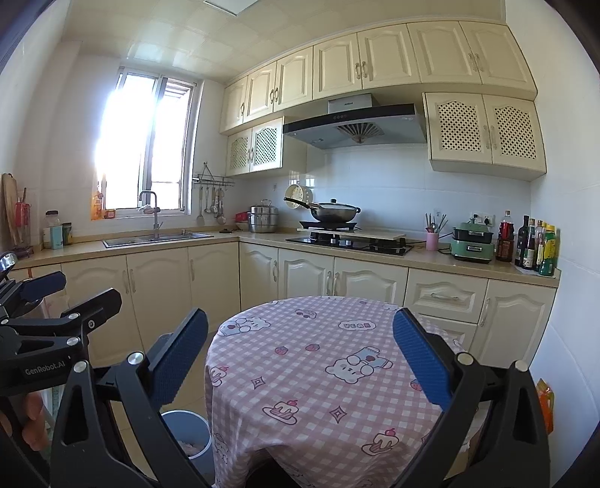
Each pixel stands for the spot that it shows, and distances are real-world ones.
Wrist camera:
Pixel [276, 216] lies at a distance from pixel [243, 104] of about 1.1 meters.
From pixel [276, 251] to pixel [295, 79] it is 1.3 meters.
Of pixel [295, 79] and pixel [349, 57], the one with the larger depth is pixel [295, 79].
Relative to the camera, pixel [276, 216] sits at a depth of 2.1 meters.
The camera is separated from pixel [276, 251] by 1.5 meters.
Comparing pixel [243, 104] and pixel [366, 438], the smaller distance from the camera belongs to pixel [366, 438].
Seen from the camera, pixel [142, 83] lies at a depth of 1.4 meters.
